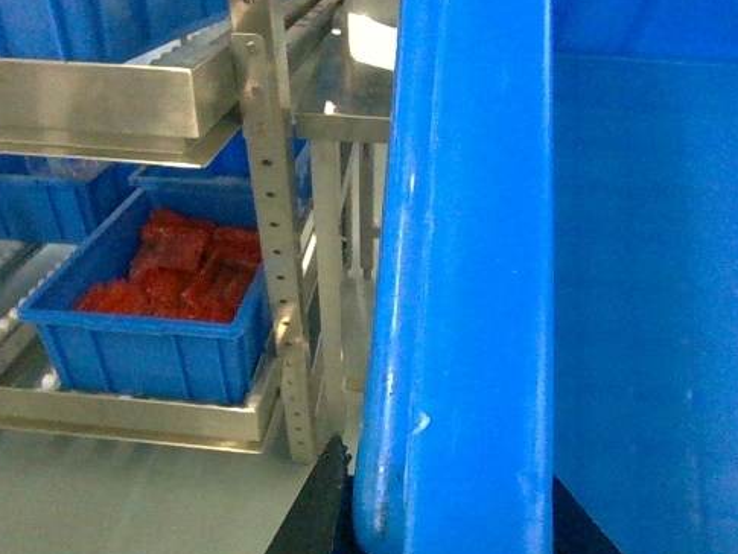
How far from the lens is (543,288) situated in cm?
7.0

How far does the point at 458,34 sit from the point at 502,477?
57mm

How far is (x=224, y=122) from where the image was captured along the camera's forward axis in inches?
29.74

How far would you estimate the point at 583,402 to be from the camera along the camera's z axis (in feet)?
0.746

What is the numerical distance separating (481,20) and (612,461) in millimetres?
185

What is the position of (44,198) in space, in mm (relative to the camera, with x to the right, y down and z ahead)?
(-659, -158, 1276)

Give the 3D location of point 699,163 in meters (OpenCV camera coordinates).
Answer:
(0.139, -0.048, 0.261)

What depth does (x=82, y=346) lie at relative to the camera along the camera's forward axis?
3.060ft

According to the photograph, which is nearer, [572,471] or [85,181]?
[572,471]

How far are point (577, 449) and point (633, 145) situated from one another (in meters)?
0.132

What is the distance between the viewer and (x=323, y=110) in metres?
0.874

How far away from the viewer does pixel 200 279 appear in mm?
1121

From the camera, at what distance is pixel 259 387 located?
0.980 m

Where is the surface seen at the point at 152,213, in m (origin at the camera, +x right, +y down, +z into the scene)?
(-0.428, -0.124, 1.241)

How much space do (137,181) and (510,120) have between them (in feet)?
4.209

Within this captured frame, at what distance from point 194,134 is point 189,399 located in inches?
17.80

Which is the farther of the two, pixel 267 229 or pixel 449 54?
pixel 267 229

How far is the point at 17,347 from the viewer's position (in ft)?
3.588

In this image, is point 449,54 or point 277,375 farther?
point 277,375

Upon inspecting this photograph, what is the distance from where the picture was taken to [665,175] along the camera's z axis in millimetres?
259

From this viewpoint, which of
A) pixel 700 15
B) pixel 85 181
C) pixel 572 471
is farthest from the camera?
pixel 85 181

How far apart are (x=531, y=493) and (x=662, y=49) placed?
26.7 centimetres

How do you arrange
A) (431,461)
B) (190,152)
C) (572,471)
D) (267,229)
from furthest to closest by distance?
(267,229) → (190,152) → (572,471) → (431,461)
